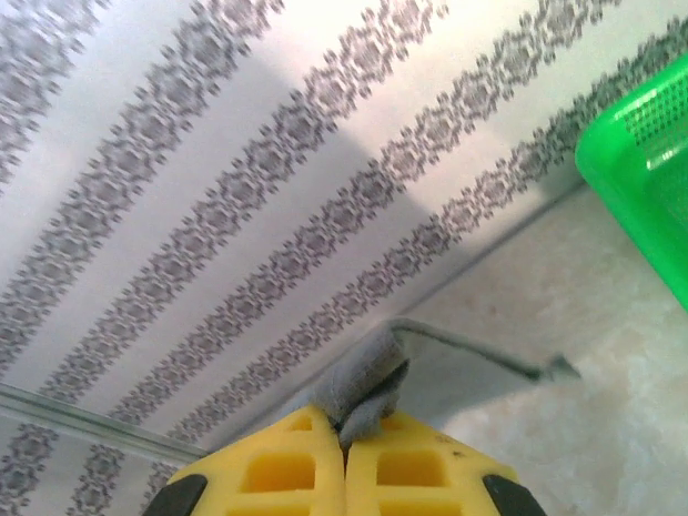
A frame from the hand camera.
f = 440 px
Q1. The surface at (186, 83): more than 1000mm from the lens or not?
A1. No.

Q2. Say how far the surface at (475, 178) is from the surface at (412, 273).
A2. 186mm.

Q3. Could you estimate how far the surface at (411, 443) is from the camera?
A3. 72mm.

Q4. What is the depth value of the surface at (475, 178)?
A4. 617mm.

